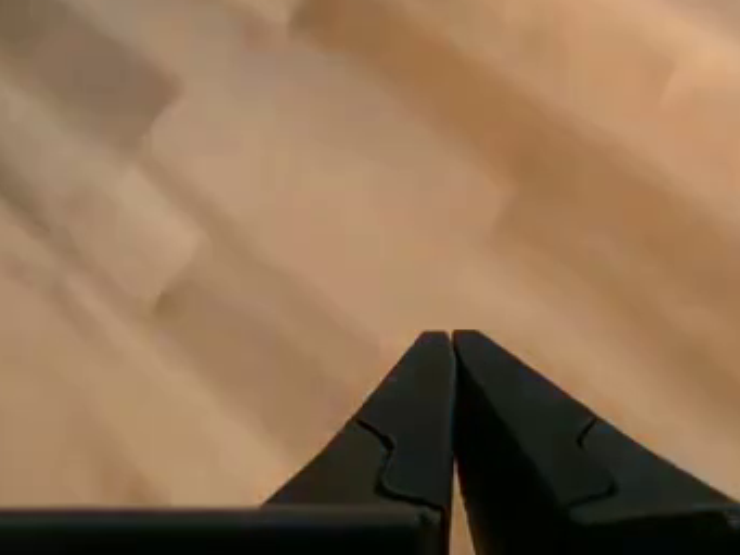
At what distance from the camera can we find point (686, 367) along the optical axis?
0.781 ft

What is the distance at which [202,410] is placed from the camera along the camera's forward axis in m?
0.272

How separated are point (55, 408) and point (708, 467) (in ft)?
0.792

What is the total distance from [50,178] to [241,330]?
0.359 ft

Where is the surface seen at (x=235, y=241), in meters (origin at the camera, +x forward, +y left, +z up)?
(0.279, 0.053, 0.014)

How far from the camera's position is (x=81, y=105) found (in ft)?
0.991

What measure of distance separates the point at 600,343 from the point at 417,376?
17.4cm

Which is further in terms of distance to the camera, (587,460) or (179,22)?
(179,22)

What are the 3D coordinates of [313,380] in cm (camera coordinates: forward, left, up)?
(26.4, 2.1, -3.8)

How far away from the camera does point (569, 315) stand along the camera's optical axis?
249mm

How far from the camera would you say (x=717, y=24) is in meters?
0.251

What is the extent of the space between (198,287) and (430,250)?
0.092 m

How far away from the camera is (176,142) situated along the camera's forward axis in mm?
290

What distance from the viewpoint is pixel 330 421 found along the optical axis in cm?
26.1

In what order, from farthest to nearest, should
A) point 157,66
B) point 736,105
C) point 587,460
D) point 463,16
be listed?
point 157,66 → point 463,16 → point 736,105 → point 587,460

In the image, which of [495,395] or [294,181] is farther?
[294,181]

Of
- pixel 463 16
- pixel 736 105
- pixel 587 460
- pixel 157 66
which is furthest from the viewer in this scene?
pixel 157 66

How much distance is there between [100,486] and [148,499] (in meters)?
0.020

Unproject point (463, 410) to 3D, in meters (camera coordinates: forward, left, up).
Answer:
(0.087, -0.011, -0.016)

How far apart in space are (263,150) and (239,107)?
0.022m

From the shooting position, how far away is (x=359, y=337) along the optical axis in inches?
10.36

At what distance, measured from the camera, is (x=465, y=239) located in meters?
0.260

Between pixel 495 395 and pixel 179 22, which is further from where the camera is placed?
pixel 179 22
